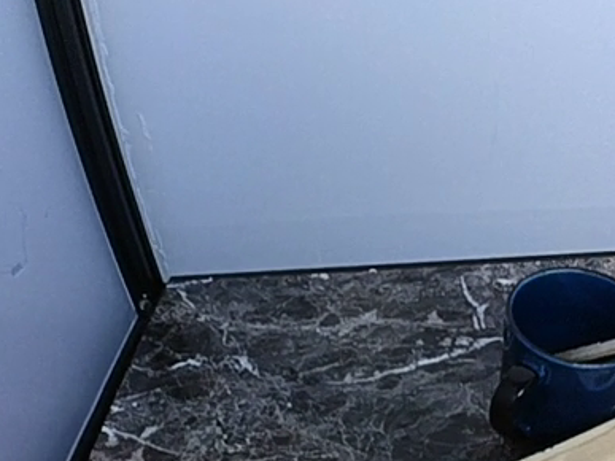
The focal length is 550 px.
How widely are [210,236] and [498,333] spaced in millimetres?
288

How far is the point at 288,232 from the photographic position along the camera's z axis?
52.4 centimetres

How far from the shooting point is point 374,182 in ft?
1.600

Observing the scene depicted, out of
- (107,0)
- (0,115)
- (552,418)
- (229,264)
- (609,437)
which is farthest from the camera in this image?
(229,264)

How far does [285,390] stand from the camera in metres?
0.385

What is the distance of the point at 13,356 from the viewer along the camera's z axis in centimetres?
35.3

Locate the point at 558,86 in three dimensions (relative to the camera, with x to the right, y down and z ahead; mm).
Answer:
(212, -125, 422)

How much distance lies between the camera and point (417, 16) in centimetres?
40.9

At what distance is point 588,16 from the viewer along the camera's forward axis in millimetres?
387

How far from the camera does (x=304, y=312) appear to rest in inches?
18.15

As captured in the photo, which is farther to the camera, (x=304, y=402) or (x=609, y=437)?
(x=304, y=402)

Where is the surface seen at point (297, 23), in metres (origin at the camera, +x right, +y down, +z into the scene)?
(-0.008, -0.168, 0.422)

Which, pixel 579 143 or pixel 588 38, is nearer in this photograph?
pixel 588 38

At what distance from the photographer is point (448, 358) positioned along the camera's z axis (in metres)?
0.389

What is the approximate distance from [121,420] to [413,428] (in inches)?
8.46

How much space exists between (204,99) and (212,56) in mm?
40

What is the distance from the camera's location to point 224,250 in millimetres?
542

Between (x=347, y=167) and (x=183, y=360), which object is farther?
(x=347, y=167)

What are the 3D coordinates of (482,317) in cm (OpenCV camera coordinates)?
(14.1, 6.9, 42.1)

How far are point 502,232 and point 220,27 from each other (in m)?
0.317

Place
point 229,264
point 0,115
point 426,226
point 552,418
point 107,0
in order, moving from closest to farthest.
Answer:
point 552,418
point 0,115
point 107,0
point 426,226
point 229,264

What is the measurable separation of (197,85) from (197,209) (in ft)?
0.405

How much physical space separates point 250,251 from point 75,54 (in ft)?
0.825
